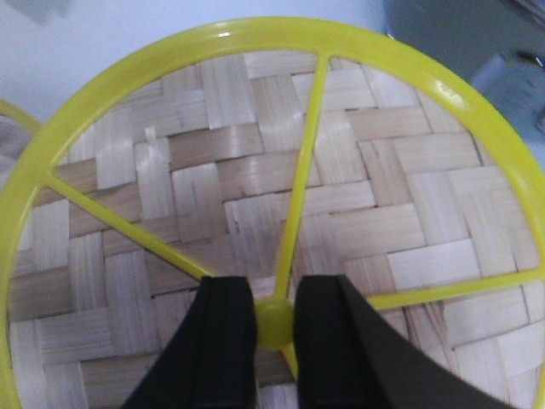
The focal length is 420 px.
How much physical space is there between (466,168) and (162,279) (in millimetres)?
113

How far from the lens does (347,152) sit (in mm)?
149

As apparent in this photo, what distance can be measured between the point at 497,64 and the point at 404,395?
26.5cm

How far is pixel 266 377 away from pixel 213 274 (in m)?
0.034

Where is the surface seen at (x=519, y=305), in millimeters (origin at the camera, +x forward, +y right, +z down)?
(138, 82, 36)

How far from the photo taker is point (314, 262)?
0.134m

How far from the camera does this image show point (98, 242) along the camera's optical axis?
137mm

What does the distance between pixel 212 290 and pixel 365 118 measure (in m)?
0.088

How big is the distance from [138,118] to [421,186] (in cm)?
10.4

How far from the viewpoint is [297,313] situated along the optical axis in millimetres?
100

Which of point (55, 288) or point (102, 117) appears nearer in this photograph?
point (55, 288)

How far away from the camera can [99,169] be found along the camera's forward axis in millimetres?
147

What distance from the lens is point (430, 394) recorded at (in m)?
0.067

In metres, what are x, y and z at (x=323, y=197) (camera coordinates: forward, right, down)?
(0.142, 0.018, 0.001)

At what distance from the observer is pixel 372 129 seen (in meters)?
0.154

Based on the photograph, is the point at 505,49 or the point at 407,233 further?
the point at 505,49

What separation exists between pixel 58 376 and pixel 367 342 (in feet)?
0.319

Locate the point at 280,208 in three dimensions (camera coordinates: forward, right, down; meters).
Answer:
(0.140, 0.004, 0.005)

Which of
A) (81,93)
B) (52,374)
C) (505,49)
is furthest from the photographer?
(505,49)

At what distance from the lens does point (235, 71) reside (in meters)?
0.158

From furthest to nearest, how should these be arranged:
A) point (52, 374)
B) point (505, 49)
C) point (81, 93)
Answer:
point (505, 49), point (81, 93), point (52, 374)

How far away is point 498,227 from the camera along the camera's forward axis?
146 millimetres

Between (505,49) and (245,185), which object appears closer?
(245,185)
